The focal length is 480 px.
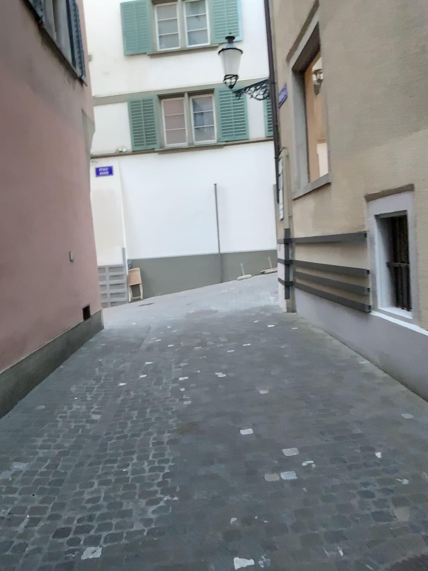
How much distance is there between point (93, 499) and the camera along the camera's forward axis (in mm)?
2754

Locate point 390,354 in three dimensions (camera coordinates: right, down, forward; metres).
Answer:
(1.59, 0.68, 4.32)

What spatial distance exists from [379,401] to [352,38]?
345 cm

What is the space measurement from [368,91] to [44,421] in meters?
4.08

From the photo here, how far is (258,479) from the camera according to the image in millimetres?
2789

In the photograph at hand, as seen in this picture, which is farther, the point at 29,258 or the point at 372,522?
the point at 29,258

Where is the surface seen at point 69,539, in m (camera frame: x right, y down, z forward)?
(-0.72, 1.30, 2.40)

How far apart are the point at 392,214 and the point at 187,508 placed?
318 cm

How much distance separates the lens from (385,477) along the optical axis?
2.67 meters

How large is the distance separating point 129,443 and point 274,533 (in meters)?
1.51

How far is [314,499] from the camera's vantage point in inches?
99.5

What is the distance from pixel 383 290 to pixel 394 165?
132cm

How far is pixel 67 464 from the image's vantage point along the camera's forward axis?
3.23m

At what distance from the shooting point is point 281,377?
15.3ft

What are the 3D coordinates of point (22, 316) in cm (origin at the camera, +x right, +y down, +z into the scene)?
(-186, 36, 467)

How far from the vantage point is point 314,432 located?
3.33 meters

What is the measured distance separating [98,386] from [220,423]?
5.66 feet

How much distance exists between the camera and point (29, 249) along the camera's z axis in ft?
16.0

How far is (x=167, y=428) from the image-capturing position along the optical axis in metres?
3.72
